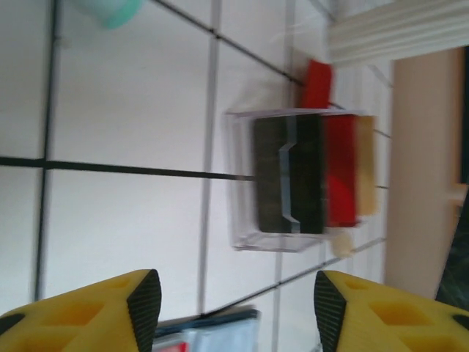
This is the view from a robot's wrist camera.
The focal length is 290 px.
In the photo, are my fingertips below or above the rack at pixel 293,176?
The fingertips appear below the rack at pixel 293,176 in the photo.
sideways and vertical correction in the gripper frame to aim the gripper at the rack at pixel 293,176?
Move the gripper 1.7 in to the right and 0.9 in down.
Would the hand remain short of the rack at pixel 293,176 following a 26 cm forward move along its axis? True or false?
false
